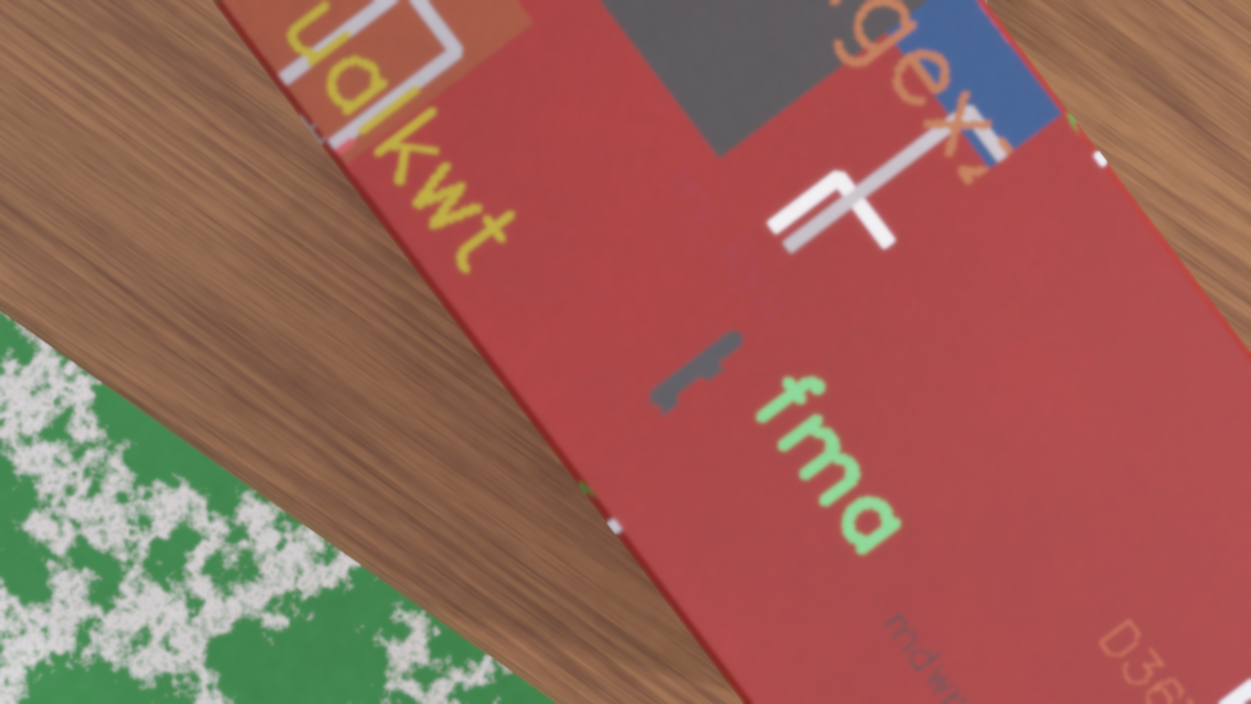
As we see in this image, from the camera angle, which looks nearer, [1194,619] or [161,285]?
[1194,619]

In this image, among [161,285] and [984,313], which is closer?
[984,313]

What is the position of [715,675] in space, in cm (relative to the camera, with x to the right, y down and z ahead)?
(1.9, 6.8, 37.7)

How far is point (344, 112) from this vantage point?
172mm

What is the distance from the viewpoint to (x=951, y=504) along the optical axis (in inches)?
6.77

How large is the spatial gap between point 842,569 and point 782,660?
0.035 feet

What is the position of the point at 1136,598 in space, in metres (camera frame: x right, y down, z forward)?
(0.049, 0.024, 0.172)

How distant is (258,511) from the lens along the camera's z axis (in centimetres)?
101.1

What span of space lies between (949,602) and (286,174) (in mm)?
237

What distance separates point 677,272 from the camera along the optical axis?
6.77 inches

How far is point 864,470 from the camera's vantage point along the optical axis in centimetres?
17.2

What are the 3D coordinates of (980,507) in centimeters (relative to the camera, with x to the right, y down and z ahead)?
(3.4, 1.5, 17.2)

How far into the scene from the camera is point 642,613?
377 millimetres

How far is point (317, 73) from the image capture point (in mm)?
172

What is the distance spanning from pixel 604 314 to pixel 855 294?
0.024m

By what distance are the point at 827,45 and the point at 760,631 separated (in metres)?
0.057

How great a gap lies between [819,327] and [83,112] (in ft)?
0.816

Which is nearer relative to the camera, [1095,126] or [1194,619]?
[1194,619]

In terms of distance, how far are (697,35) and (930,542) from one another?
0.176 feet

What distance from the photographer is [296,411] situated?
37.7 centimetres

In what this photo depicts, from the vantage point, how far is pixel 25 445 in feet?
3.318
